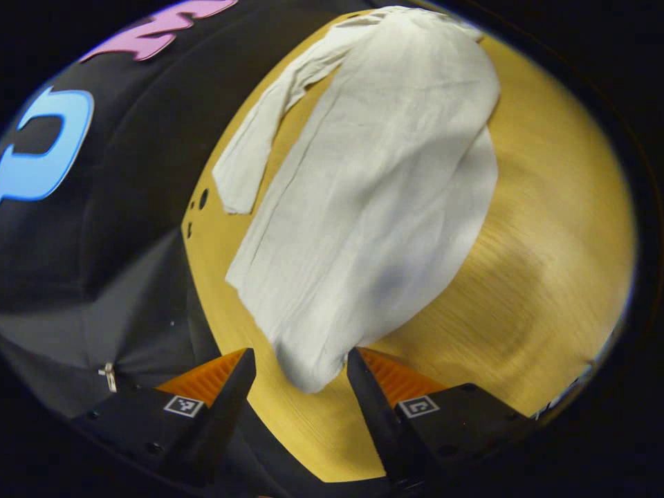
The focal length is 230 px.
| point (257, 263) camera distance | 23.3cm. |
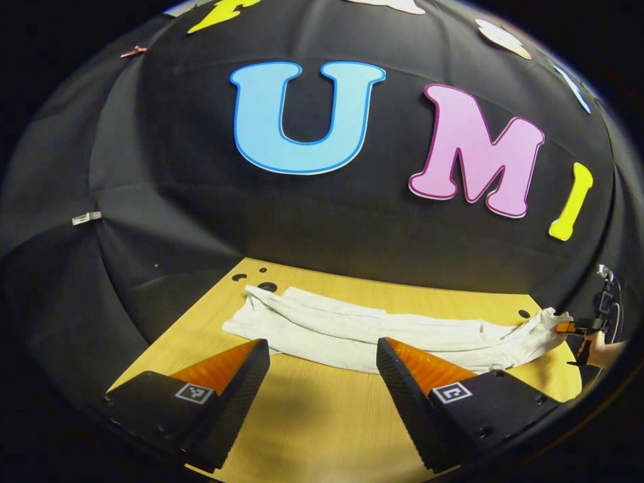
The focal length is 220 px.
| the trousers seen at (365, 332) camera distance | 42.9cm. |
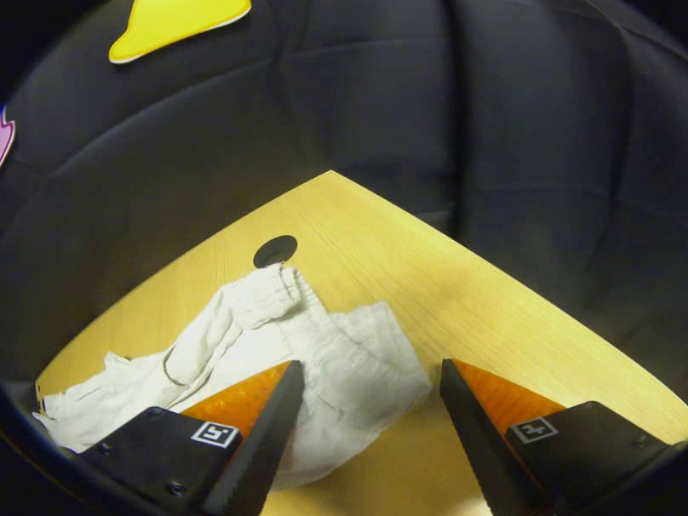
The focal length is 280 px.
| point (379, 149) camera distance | 37.4cm. |
